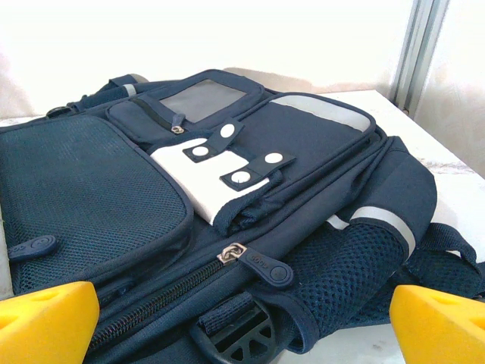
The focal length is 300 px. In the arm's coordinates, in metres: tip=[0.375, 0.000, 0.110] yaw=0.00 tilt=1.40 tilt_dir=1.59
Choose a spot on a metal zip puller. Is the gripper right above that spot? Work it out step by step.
Metal zip puller: pixel (273, 271)
Spot straight below the gripper: (250, 361)
Gap right in the image ≈ 0.012 m
Gap up in the image ≈ 0.039 m
Image right, in the arm's axes = (cos(yaw), sin(yaw)) = (cos(0.00), sin(0.00)) = (1.000, 0.000)
Image up, in the arm's axes = (-sin(yaw), cos(yaw)) = (0.000, 1.000)
Move = gap right × image right + gap up × image up = 0.012 × (1.000, 0.000) + 0.039 × (0.000, 1.000) = (0.012, 0.039) m
Target = tip + move = (0.375, 0.000) + (0.012, 0.039) = (0.387, 0.039) m
Length of the move = √(0.012² + 0.039²) = 0.041 m
Lined up (within 0.02 m)? 0.041 ≥ 0.02, so no
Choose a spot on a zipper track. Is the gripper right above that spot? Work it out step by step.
Zipper track: pixel (129, 321)
Spot straight below the gripper: (250, 361)
Gap right in the image ≈ -0.055 m
Gap up in the image ≈ 0.019 m
Image right, in the arm's axes = (cos(yaw), sin(yaw)) = (cos(0.00), sin(0.00)) = (1.000, 0.000)
Image up, in the arm's axes = (-sin(yaw), cos(yaw)) = (0.000, 1.000)
Move = gap right × image right + gap up × image up = -0.055 × (1.000, 0.000) + 0.019 × (0.000, 1.000) = (-0.055, 0.019) m
Target = tip + move = (0.375, 0.000) + (-0.055, 0.019) = (0.320, 0.019) m
Length of the move = √((-0.055)² + 0.019²) = 0.058 m
Lined up (within 0.02 m)? 0.058 ≥ 0.02, so no
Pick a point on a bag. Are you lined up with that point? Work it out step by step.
Bag: pixel (243, 220)
Spot straight below the gripper: (250, 361)
Gap right in the image ≈ -0.004 m
Gap up in the image ≈ 0.087 m
Image right, in the arm's axes = (cos(yaw), sin(yaw)) = (cos(0.00), sin(0.00)) = (1.000, 0.000)
Image up, in the arm's axes = (-sin(yaw), cos(yaw)) = (0.000, 1.000)
Move = gap right × image right + gap up × image up = -0.004 × (1.000, 0.000) + 0.087 × (0.000, 1.000) = (-0.004, 0.087) m
Target = tip + move = (0.375, 0.000) + (-0.004, 0.087) = (0.371, 0.087) m
Length of the move = √((-0.004)² + 0.087²) = 0.087 m
Lined up (within 0.02 m)? 0.087 ≥ 0.02, so no
